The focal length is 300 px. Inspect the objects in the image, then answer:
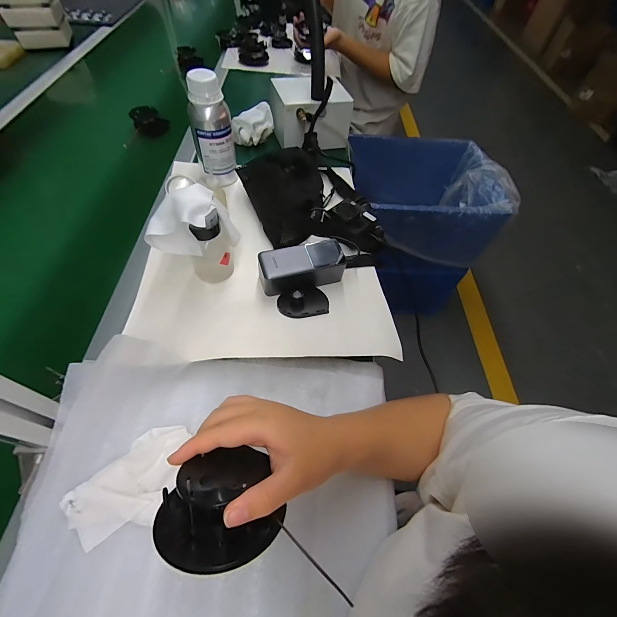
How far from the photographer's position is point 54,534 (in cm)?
28.8

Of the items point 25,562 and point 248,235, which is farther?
point 248,235

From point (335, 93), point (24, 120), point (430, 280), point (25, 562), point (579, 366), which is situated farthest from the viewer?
point (579, 366)

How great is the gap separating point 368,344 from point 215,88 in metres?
0.488

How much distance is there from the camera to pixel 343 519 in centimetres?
31.9

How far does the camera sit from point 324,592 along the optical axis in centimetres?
27.8

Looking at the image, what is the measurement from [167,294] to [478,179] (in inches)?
40.65

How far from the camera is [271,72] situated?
944 mm

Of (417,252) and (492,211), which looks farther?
(417,252)

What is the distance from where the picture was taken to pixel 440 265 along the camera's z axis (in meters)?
1.052

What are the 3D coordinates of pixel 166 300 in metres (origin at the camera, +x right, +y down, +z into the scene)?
(-0.213, -0.012, 0.455)

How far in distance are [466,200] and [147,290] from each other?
101.6 cm

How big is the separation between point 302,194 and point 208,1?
92.48 inches

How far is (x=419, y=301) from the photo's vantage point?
3.752 ft

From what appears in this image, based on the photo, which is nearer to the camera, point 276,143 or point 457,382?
point 276,143

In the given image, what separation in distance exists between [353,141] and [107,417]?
1139 millimetres

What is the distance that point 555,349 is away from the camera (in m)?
1.389

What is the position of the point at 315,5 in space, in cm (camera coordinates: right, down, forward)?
(1.3, -56.4, 56.4)

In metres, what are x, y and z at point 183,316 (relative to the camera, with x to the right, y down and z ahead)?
(-0.184, 0.012, 0.448)

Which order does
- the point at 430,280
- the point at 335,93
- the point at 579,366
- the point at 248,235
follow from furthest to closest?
the point at 579,366 > the point at 430,280 > the point at 335,93 > the point at 248,235

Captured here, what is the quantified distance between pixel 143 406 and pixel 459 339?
1.205 metres

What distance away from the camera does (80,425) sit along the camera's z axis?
315 millimetres

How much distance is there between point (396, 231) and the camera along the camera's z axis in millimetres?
940
